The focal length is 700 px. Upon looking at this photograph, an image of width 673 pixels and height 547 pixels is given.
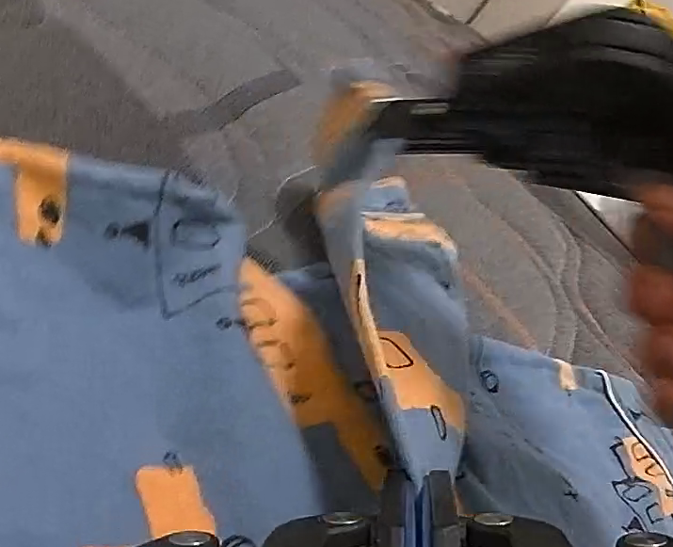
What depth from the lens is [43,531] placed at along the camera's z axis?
0.461ft

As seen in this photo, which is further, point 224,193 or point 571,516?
point 224,193

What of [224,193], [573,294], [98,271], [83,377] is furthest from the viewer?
[573,294]

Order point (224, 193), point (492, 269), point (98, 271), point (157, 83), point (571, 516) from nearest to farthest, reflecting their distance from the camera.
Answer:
point (98, 271)
point (571, 516)
point (224, 193)
point (157, 83)
point (492, 269)

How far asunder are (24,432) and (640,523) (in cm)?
26.1

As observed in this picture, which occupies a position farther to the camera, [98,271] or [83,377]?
[98,271]

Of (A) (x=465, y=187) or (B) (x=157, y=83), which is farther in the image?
(A) (x=465, y=187)

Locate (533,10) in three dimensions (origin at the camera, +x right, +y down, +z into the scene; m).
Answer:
(0.627, -0.878, 2.154)

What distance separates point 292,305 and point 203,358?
4.9cm

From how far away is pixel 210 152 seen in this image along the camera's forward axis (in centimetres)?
33.5

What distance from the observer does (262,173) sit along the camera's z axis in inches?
13.79

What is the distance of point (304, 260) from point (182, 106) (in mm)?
117

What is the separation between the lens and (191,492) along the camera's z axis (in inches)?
6.89

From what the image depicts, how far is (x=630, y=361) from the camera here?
0.472m

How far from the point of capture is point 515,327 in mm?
391

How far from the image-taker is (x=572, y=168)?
221 mm

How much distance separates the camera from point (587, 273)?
58.0 cm

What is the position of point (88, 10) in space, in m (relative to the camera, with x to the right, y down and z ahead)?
(-0.153, -0.159, 0.387)

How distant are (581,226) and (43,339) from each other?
62.0 cm

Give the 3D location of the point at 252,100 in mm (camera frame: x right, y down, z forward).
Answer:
(-52, -106, 421)

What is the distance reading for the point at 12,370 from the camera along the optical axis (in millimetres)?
170

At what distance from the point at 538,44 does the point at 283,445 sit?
0.139 meters

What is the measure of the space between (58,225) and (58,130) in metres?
0.076
